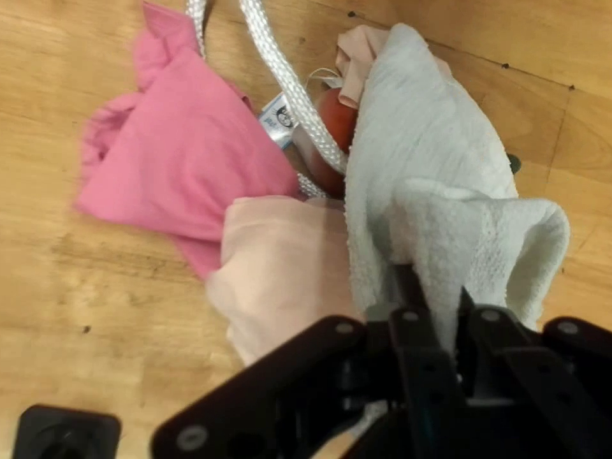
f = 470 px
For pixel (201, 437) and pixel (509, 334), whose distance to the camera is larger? Pixel (509, 334).
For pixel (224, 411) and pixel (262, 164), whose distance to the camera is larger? Pixel (262, 164).
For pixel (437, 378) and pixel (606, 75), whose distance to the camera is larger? Pixel (606, 75).
